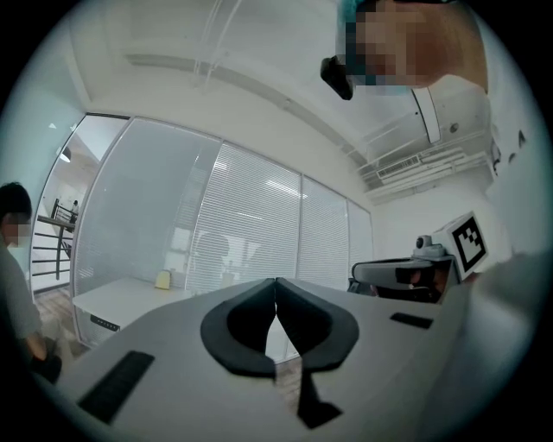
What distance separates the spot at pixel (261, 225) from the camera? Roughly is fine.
~1.3 meters
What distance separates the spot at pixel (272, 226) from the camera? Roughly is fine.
~1.3 meters
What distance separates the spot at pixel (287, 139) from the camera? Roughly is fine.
~1.7 meters
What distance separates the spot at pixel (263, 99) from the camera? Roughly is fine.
~1.7 meters
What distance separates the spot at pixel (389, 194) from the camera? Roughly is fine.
~2.5 meters
